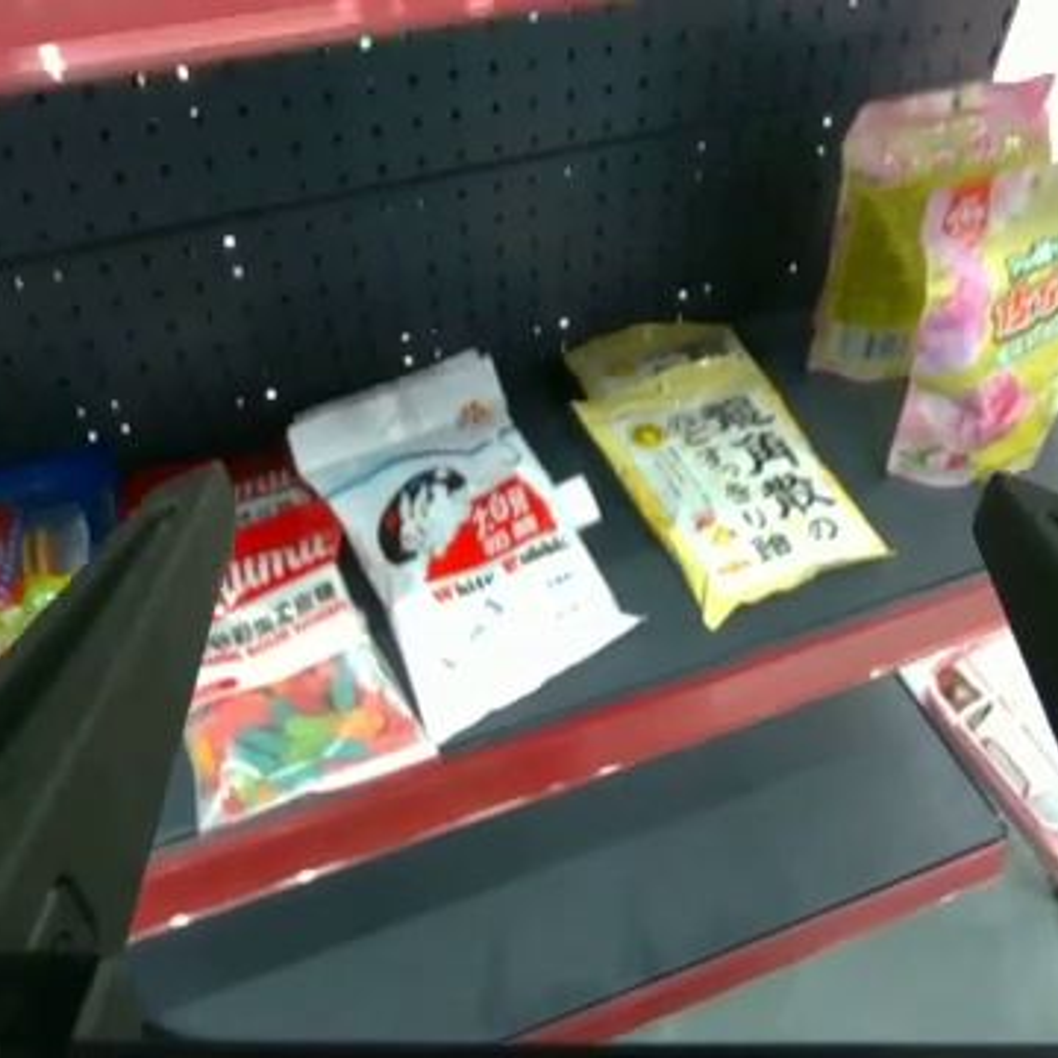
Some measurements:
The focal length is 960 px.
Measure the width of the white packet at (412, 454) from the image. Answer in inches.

4.9 inches, roughly.

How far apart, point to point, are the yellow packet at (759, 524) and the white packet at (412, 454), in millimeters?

approx 220 millimeters

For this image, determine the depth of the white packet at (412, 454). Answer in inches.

I'd estimate 23.6 inches.

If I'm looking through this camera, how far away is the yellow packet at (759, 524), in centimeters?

That's 59.6 centimeters.

